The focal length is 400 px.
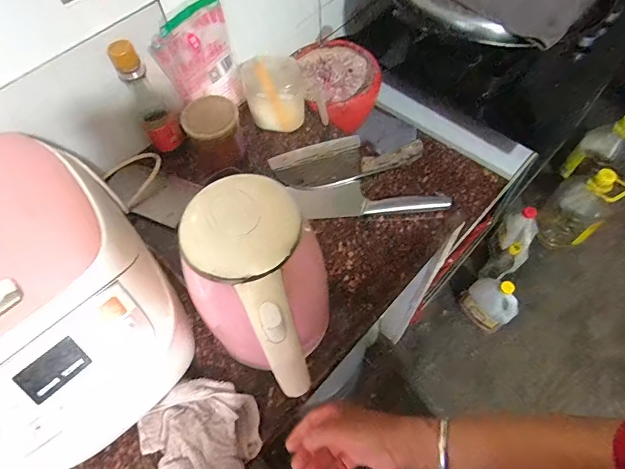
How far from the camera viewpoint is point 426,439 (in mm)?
385

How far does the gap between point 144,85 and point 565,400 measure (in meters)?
1.524

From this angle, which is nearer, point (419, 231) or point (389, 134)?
point (419, 231)

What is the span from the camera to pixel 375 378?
1267 mm

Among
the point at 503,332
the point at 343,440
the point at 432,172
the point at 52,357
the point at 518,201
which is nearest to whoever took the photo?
the point at 52,357

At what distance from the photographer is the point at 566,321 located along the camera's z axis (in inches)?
51.77

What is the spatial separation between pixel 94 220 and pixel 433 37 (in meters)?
0.633

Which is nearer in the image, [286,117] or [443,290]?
[286,117]

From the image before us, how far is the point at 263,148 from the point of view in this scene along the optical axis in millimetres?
710

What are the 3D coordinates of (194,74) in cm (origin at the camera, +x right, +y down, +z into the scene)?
(-19.3, -26.3, 66.5)

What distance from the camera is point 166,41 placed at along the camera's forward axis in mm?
603

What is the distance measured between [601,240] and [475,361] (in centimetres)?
62.6

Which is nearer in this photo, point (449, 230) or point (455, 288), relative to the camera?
point (449, 230)

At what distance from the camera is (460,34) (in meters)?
0.675

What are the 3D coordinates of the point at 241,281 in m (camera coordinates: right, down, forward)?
(-0.057, 0.037, 0.325)

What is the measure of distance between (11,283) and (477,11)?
735mm

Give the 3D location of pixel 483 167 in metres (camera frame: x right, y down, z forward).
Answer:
(0.357, -0.139, 0.842)

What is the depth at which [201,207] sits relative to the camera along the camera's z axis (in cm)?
35.4

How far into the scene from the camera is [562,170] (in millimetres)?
1503

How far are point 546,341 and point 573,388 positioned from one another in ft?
0.565

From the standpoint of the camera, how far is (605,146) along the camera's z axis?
1499 millimetres

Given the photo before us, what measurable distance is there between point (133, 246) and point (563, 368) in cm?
139.1

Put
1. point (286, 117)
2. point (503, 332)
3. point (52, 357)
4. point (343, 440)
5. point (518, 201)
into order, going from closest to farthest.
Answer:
point (52, 357), point (343, 440), point (286, 117), point (503, 332), point (518, 201)
